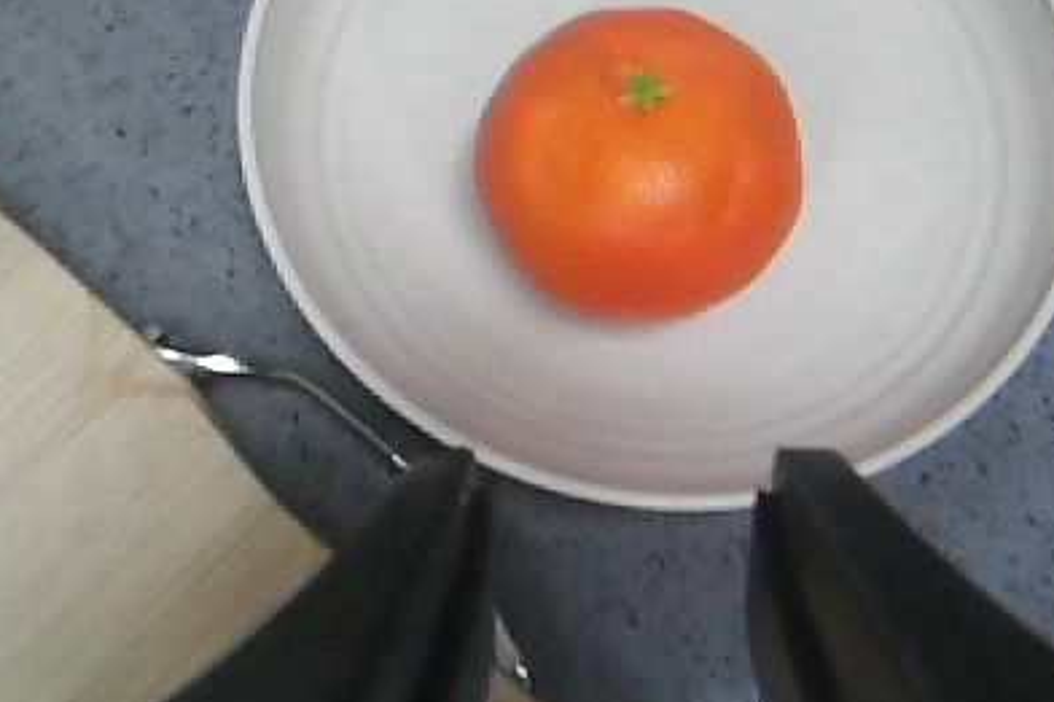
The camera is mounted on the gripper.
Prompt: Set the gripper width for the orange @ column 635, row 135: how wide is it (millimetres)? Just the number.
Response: 70

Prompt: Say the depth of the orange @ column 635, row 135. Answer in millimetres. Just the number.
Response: 266

